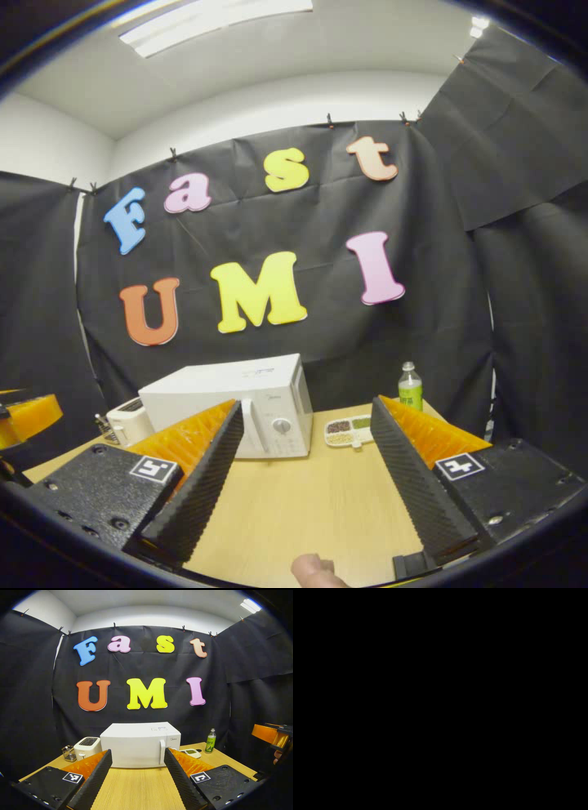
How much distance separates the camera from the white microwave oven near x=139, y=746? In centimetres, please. About 48.0 cm from the camera.
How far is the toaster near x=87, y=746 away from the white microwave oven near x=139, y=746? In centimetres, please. Somewhere around 26.6 cm.
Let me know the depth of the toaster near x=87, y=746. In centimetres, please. Somewhere near 46.8 cm.
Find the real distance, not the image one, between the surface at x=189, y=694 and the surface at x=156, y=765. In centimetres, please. approx 67.9 cm
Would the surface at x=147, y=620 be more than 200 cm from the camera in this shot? no
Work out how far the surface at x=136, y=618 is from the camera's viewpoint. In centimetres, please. Around 95.4 cm.
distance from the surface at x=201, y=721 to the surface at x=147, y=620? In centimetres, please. Roughly 130.4 cm in a straight line.
